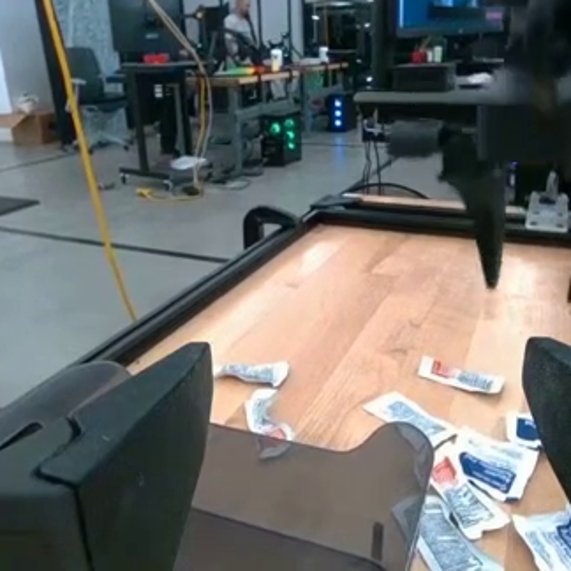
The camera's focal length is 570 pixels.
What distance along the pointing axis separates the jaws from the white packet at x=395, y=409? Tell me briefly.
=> Around 24.0 centimetres to go.
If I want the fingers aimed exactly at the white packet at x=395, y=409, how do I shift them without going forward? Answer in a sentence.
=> Go 4.7 centimetres right and 17.7 centimetres down.
